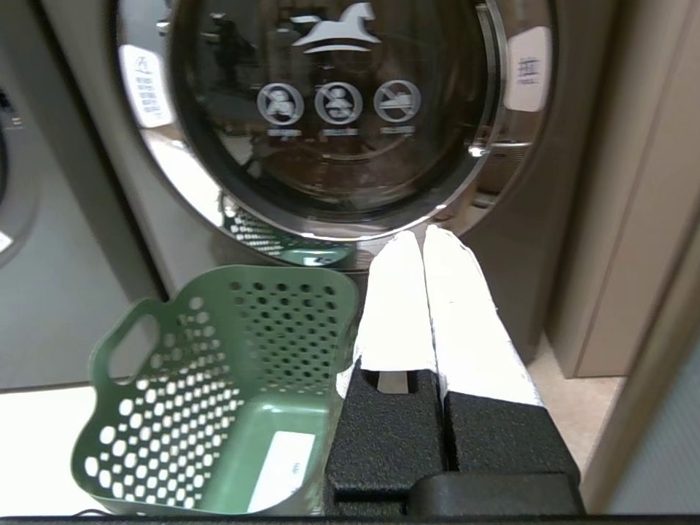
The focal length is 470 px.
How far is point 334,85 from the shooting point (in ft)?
1.94

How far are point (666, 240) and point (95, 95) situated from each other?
0.83m

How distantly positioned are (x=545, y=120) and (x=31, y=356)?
98.7 cm

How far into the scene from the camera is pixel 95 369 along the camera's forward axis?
564 mm

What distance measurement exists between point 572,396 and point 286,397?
21.15 inches

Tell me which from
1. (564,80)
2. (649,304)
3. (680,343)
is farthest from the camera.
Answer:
(649,304)

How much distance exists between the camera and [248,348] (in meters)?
0.86

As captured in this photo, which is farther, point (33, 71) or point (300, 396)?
point (300, 396)

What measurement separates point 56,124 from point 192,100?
218mm

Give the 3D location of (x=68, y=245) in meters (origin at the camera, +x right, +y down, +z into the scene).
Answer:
(-0.449, -0.027, 0.794)

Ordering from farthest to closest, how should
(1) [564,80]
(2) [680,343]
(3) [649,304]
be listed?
(3) [649,304], (1) [564,80], (2) [680,343]

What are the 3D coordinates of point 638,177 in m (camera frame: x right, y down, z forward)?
(0.392, -0.116, 0.626)

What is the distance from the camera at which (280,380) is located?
892 mm

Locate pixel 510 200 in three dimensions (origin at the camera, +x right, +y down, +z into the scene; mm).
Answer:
(232, -89, 679)

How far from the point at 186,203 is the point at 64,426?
549 millimetres

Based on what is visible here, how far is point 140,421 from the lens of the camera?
65.1cm

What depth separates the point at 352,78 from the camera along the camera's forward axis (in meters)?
0.59

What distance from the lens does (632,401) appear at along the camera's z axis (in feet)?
1.26

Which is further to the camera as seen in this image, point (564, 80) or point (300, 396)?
point (300, 396)

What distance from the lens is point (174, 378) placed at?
725mm

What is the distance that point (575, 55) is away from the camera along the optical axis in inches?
22.16

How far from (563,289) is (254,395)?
0.60 meters
